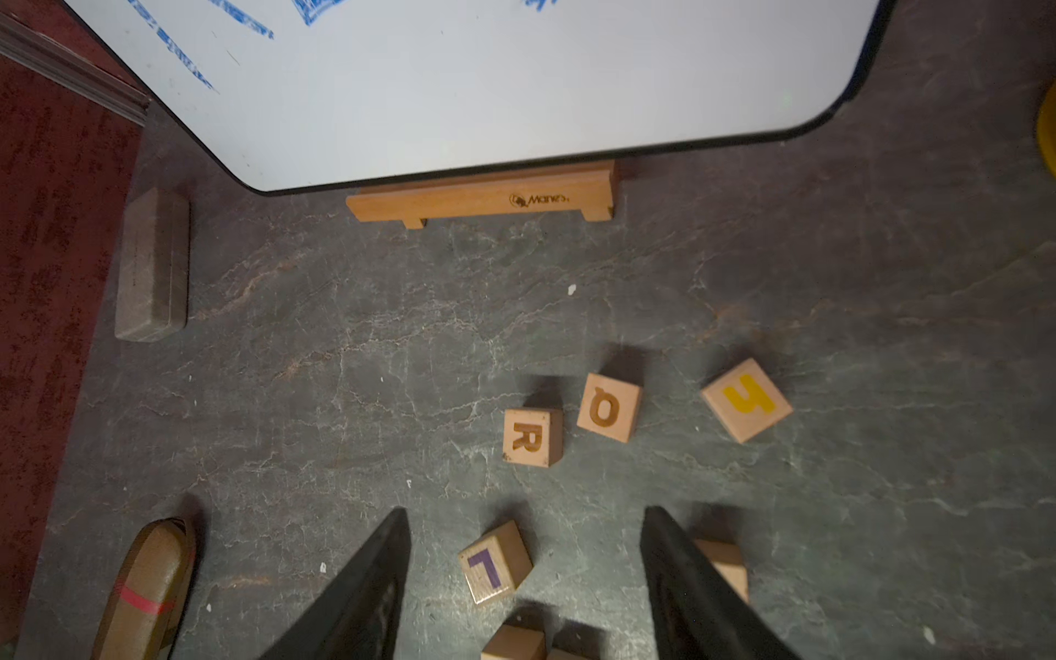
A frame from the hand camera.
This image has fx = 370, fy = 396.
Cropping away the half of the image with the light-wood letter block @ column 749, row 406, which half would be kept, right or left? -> Left
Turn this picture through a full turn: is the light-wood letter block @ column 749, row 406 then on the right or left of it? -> Right
